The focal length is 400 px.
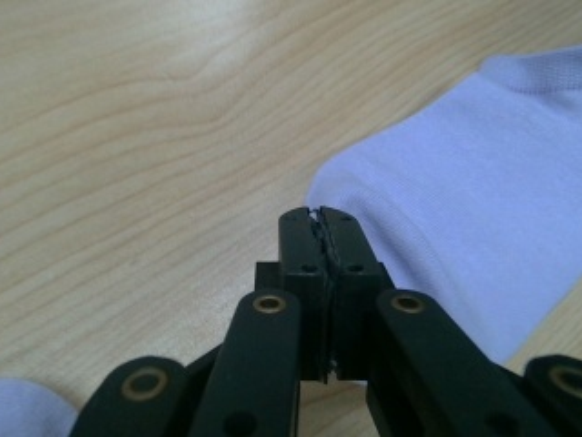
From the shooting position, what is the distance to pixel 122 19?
0.567 feet

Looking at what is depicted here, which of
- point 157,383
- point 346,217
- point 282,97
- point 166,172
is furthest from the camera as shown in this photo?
point 282,97

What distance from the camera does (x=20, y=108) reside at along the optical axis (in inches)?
5.68

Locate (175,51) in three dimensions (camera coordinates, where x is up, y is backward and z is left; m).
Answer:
(0.072, -0.167, 0.050)

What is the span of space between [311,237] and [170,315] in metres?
0.055

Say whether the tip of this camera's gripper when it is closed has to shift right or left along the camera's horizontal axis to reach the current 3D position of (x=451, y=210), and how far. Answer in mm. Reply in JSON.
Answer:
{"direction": "right", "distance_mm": 49}

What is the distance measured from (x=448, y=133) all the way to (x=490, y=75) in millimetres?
49

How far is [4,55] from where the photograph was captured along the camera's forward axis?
0.155 metres

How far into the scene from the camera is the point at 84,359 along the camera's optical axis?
10.8cm

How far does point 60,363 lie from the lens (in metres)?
0.107

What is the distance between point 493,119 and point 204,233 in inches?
4.93

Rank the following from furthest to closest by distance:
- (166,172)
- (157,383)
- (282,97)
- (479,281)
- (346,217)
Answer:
(282,97), (166,172), (479,281), (346,217), (157,383)

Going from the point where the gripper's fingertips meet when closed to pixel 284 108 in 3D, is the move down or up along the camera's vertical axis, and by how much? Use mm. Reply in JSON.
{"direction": "up", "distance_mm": 52}

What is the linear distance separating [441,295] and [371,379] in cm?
4.1

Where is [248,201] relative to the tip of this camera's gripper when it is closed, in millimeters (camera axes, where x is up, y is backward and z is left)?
(14, -24, 19)

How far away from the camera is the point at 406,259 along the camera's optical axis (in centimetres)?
11.5

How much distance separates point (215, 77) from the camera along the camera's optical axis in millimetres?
163

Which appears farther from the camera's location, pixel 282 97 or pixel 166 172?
pixel 282 97

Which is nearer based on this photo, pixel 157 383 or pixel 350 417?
pixel 157 383

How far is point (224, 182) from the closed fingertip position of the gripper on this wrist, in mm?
44

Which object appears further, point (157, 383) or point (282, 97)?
point (282, 97)

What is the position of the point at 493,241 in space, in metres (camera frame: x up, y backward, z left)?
(-0.007, -0.128, -0.064)

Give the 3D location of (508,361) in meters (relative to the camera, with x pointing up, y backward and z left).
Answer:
(-0.037, -0.103, -0.056)

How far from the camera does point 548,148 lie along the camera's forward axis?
158 mm

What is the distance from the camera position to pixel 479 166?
0.147 m

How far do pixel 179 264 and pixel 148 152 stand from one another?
4.6cm
